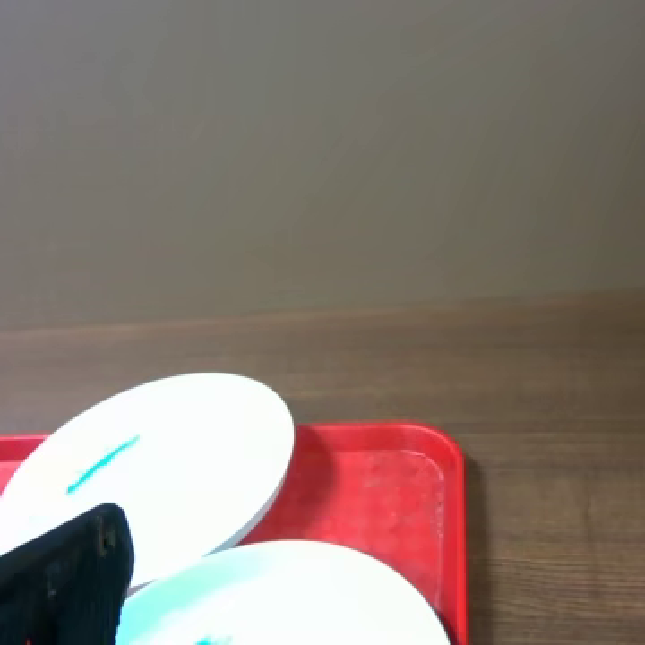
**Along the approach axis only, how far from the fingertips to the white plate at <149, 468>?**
25.0cm.

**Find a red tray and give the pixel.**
<389, 493>

